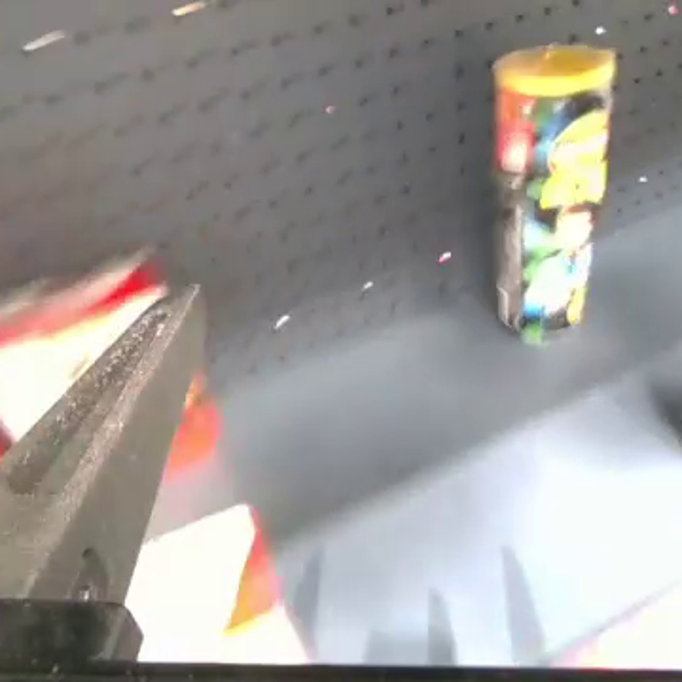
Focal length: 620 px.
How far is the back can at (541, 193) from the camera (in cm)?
42.9
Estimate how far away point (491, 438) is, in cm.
43.6
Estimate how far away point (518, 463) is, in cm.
42.0
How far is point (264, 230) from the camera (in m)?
0.425
